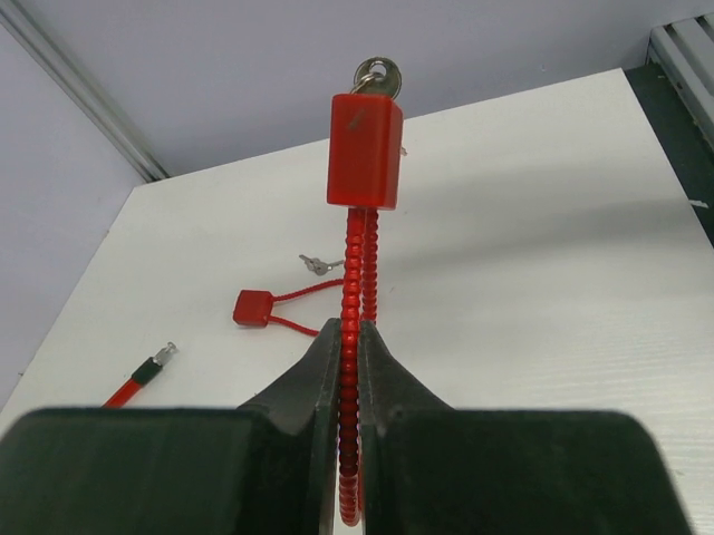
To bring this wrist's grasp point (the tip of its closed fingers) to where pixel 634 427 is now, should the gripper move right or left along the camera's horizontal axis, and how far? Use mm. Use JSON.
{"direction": "right", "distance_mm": 25}

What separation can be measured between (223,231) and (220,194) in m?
0.08

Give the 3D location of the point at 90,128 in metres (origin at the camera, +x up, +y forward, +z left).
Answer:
(0.216, 0.638, 0.400)

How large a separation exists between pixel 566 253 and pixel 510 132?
18.0 cm

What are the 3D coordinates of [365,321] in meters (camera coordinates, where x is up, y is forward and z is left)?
(-0.015, 0.139, -0.002)

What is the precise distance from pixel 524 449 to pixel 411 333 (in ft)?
1.09

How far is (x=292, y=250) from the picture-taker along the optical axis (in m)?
0.48

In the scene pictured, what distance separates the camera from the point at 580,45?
0.52m

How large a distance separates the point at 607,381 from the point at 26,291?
62.2cm

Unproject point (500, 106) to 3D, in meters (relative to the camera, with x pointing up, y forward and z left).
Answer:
(0.196, 0.506, -0.165)

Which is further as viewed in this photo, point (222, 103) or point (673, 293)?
point (222, 103)

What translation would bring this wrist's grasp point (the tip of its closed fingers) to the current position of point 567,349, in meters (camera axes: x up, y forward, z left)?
(-0.036, 0.161, -0.153)

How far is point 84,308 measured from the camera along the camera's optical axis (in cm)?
54.7

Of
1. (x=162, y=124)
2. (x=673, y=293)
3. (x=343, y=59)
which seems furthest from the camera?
(x=162, y=124)

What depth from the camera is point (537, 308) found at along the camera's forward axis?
33.8 centimetres

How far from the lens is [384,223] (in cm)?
45.4

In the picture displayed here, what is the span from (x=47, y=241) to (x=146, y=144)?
22.8 cm

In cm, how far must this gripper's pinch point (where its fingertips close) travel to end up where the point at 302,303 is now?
28.0

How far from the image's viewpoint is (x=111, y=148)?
66.9 cm

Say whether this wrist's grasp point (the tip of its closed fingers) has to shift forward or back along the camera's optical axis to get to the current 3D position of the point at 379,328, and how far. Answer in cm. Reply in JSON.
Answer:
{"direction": "forward", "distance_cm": 22.7}

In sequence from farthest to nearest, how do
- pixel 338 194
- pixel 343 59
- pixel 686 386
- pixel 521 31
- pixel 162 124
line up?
pixel 162 124 → pixel 343 59 → pixel 521 31 → pixel 686 386 → pixel 338 194

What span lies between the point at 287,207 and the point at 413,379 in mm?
457

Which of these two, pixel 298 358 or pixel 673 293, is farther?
pixel 298 358

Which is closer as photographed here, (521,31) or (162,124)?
(521,31)

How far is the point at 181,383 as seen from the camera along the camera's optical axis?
41.5 centimetres

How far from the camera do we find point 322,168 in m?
0.55

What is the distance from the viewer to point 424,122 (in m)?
0.54
